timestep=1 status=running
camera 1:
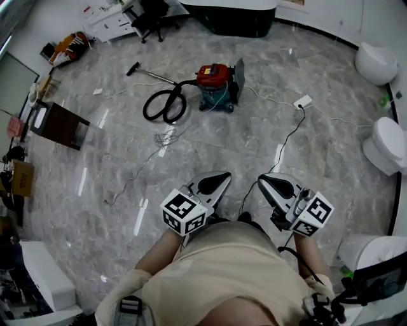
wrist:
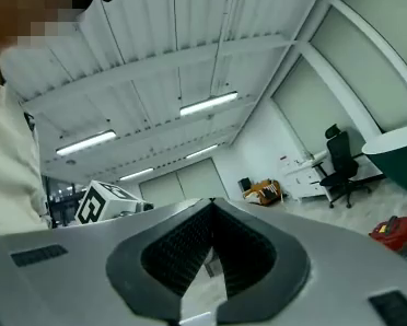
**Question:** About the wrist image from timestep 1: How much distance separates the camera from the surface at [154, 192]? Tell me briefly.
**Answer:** The surface at [154, 192] sits about 605cm away.

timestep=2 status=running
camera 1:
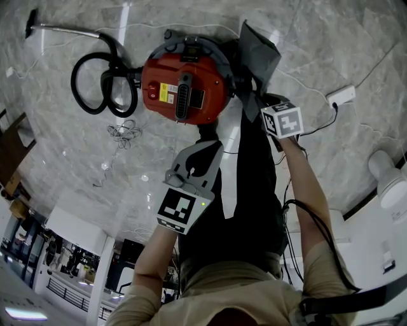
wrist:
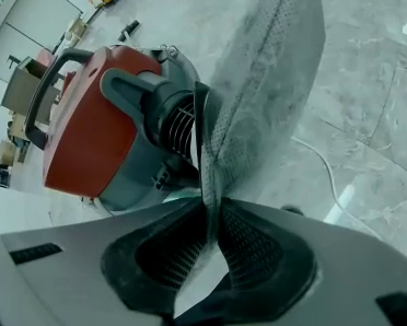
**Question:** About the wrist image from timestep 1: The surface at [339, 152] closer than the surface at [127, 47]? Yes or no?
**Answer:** No

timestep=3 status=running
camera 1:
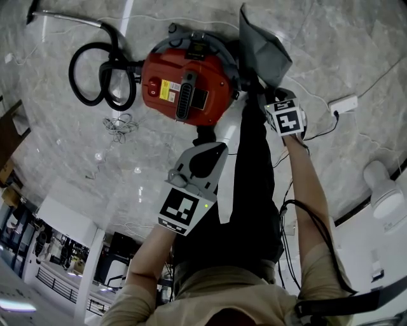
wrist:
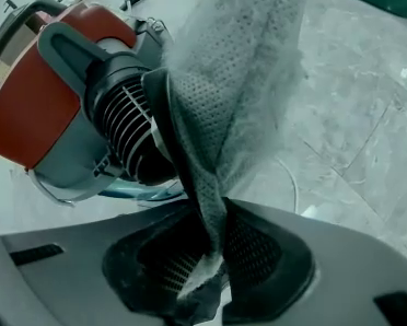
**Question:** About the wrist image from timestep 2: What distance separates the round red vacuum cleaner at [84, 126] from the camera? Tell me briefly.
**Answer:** I'd estimate 12cm.

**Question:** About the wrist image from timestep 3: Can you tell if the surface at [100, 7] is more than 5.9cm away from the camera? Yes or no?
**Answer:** Yes

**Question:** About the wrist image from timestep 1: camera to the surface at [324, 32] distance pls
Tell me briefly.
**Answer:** I'd estimate 171cm.

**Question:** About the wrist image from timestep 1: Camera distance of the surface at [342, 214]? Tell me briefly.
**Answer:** Depth: 187cm.

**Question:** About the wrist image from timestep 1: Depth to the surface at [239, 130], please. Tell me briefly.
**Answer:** 565cm.

